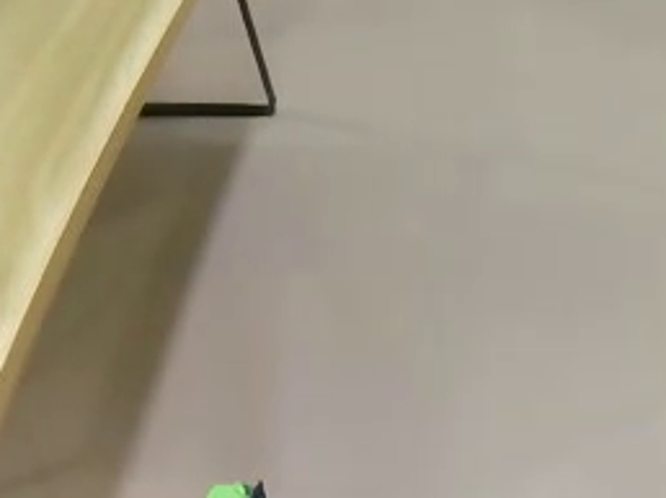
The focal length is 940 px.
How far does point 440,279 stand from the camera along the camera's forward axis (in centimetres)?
59.1

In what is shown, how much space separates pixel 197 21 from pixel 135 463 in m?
0.43

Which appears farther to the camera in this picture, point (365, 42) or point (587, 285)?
point (365, 42)

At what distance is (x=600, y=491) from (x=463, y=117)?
1.008ft

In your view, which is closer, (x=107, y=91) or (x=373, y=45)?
(x=107, y=91)

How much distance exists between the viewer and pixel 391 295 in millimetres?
591

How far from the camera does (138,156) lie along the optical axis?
2.368 feet

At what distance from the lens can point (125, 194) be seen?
2.287ft

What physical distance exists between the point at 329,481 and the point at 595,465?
5.84 inches

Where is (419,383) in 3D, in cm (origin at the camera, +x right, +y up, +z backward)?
(5.0, -7.9, -54.8)

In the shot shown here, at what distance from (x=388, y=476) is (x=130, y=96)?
254 mm

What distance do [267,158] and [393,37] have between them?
159 mm

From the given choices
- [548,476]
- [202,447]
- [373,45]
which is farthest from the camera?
[373,45]

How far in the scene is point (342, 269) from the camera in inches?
24.12

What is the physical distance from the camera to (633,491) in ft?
1.57

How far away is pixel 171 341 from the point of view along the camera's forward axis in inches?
23.73

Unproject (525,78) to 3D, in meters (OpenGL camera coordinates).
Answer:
(0.145, 0.130, -0.696)

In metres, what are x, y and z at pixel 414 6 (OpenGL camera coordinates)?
(0.067, 0.206, -0.778)

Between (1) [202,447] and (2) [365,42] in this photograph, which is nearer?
(1) [202,447]

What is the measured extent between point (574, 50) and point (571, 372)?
29.5 centimetres

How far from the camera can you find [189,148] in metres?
0.71

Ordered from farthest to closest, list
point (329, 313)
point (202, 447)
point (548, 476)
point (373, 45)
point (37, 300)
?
point (373, 45) → point (329, 313) → point (202, 447) → point (548, 476) → point (37, 300)

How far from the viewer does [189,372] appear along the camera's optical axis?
1.918ft
